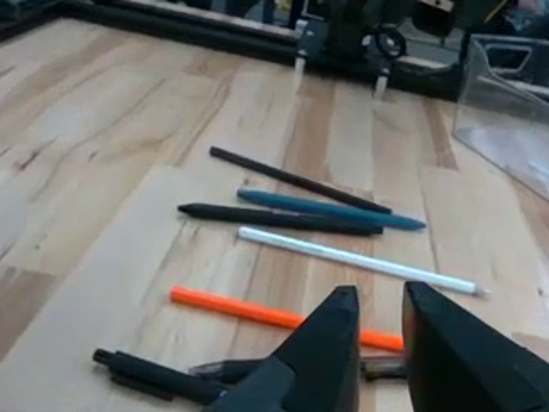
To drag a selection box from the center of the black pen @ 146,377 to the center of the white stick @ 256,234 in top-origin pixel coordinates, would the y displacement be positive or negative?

negative

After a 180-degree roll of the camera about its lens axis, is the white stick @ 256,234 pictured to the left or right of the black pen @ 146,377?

left

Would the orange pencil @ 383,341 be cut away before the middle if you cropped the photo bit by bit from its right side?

yes

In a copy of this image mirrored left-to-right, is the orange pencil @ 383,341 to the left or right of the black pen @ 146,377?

left

